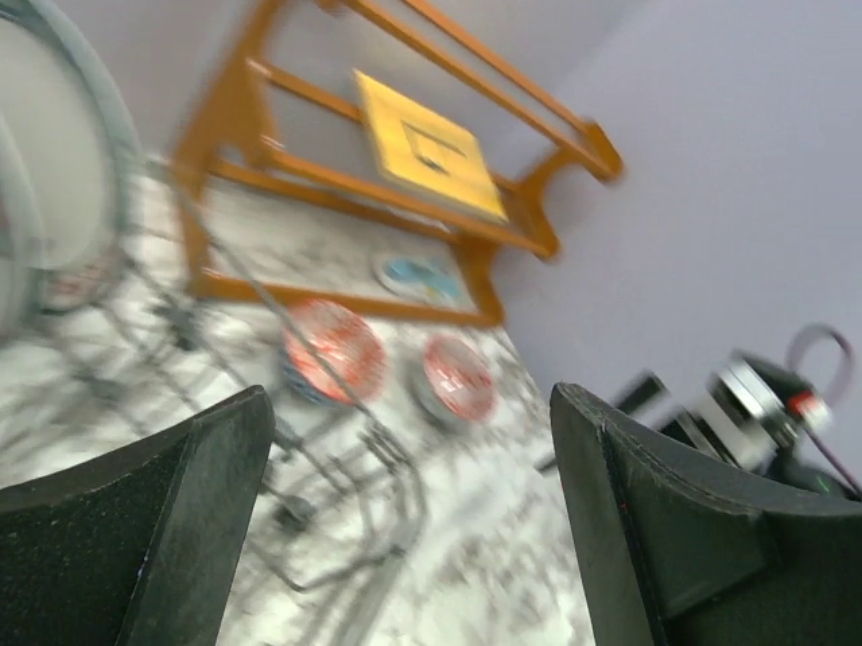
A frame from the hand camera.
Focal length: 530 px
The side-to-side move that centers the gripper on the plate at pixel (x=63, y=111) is 20.0 cm left.
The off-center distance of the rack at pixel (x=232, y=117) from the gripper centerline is 17.4 cm left.
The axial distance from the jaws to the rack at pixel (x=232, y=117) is 37.3 cm.
